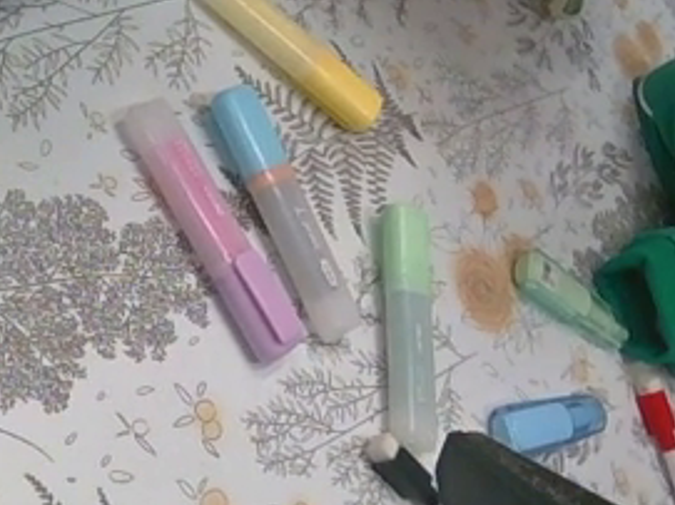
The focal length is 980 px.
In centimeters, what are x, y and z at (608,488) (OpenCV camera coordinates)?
(14.1, 12.5, 53.7)

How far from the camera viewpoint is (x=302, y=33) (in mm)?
474

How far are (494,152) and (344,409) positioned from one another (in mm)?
208

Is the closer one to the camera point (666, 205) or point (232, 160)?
point (232, 160)

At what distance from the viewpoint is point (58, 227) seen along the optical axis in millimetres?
362

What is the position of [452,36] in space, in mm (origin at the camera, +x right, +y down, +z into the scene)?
(62, -122, 589)

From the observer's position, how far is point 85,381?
347 millimetres

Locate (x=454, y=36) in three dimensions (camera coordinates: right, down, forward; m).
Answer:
(0.064, -0.123, 0.591)

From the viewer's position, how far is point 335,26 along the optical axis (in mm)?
521

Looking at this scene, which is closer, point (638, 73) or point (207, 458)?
point (207, 458)

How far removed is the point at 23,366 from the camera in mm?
332

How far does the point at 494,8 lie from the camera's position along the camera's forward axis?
2.072 ft

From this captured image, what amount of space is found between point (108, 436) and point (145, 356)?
37 mm

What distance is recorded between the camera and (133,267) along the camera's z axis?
0.380 meters

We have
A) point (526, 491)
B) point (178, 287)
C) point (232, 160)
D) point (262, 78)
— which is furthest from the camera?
point (262, 78)

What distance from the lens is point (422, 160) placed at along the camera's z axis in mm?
529

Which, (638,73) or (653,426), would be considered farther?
(638,73)

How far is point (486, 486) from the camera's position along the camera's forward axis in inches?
5.22

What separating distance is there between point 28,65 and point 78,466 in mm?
161

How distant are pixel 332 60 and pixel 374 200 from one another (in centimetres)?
7.0

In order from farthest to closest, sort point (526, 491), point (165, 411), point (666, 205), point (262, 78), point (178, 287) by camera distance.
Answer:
point (666, 205), point (262, 78), point (178, 287), point (165, 411), point (526, 491)

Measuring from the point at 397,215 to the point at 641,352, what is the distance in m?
0.191

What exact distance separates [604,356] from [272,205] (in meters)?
0.244
